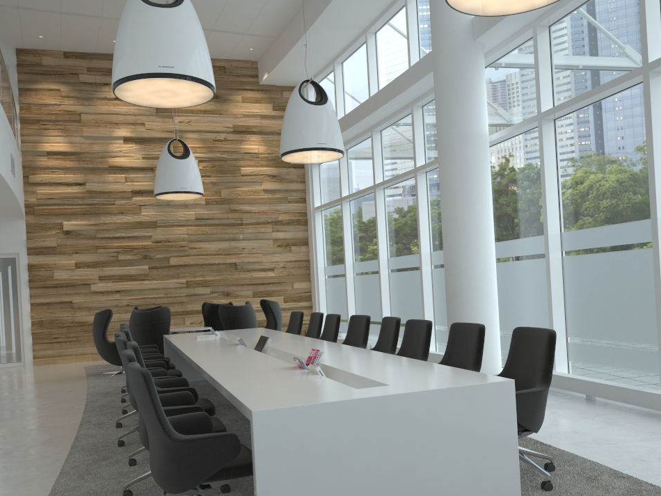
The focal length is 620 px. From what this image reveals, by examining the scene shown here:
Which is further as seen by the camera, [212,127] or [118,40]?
[212,127]

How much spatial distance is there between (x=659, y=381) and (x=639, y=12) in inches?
140

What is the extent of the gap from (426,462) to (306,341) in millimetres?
3475

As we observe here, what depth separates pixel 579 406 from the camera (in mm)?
6004

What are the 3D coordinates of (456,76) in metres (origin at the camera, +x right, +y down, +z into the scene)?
(1.57, -2.14, 7.85)

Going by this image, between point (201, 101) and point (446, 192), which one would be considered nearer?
point (201, 101)

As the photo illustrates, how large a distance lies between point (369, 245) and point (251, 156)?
13.2ft

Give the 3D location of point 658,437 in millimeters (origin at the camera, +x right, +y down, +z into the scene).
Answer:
(2569, 1480, 4744)

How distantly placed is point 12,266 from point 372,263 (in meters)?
7.60

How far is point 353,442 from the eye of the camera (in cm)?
310

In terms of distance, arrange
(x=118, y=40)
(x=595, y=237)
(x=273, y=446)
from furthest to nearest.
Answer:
1. (x=595, y=237)
2. (x=118, y=40)
3. (x=273, y=446)

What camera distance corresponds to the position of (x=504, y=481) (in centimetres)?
336

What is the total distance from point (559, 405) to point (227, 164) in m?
10.1

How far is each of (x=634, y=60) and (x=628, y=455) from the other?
386 centimetres

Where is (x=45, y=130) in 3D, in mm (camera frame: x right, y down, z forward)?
(-6064, -2494, 13326)

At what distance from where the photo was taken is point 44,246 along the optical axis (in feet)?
43.0

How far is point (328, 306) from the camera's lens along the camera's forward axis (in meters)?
14.4

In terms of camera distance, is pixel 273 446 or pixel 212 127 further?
pixel 212 127

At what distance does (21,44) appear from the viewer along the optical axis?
13095mm

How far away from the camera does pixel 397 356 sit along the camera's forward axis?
4830 millimetres

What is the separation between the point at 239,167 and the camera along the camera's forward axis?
47.5 feet

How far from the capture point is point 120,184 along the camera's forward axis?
44.8 ft

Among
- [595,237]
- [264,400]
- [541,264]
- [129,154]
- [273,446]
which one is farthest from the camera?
[129,154]
